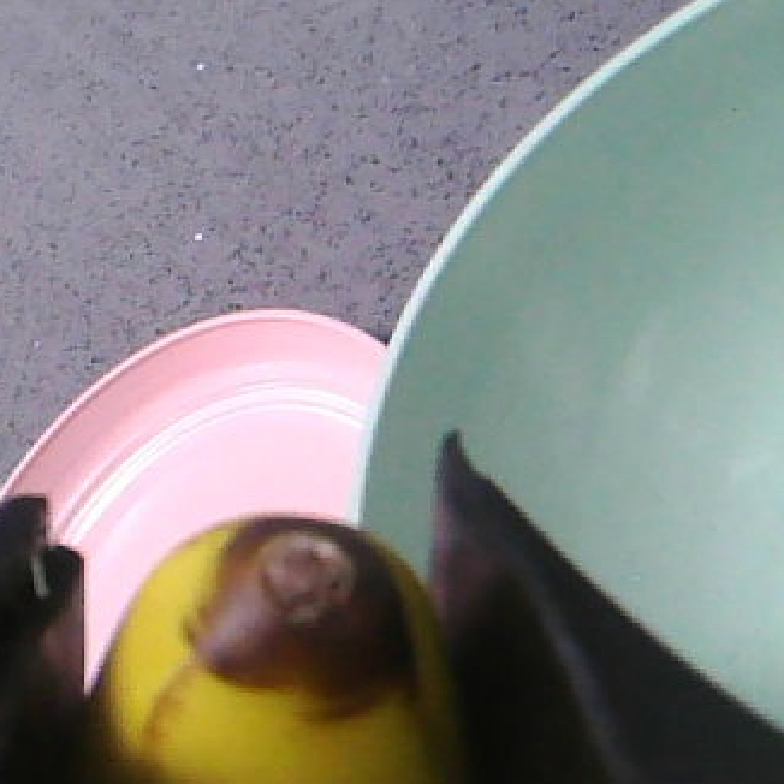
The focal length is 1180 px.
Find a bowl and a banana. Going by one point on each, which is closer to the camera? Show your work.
Bowl: pixel (708, 323), depth: about 24.8 cm
Banana: pixel (270, 708), depth: about 8.6 cm
Comparison: 8.6 < 24.8
Closer: banana
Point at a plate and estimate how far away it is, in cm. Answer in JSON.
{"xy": [232, 419], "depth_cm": 37.5}
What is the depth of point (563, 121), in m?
0.228
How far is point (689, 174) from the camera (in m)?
0.236
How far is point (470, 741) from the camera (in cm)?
9.9
